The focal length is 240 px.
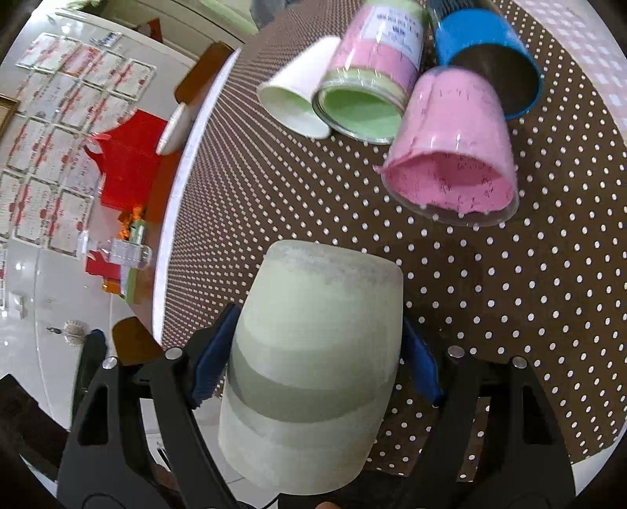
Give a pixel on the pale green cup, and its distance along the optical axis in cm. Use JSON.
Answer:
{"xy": [314, 364], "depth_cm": 7.2}

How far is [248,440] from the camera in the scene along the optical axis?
6.8 centimetres

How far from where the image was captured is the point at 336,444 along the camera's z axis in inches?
2.56

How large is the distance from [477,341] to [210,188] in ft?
1.212

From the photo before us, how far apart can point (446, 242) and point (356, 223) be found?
6.4 cm

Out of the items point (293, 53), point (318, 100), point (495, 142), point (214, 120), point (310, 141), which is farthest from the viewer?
point (214, 120)

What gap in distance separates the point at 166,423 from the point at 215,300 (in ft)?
0.758

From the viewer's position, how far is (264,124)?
28.3 centimetres

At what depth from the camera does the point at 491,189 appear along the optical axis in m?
0.098

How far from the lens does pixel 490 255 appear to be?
10.6 cm

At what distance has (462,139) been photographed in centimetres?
7.0

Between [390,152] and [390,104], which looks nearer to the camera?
[390,152]

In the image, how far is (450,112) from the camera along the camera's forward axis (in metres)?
0.077

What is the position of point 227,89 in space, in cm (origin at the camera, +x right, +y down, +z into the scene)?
(-20.4, -35.3, 45.5)

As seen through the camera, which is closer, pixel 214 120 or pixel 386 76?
pixel 386 76

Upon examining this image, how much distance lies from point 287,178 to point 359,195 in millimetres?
85

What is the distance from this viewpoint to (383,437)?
11.2 cm

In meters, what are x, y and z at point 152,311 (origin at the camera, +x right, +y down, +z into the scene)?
(-0.362, 0.157, 0.435)
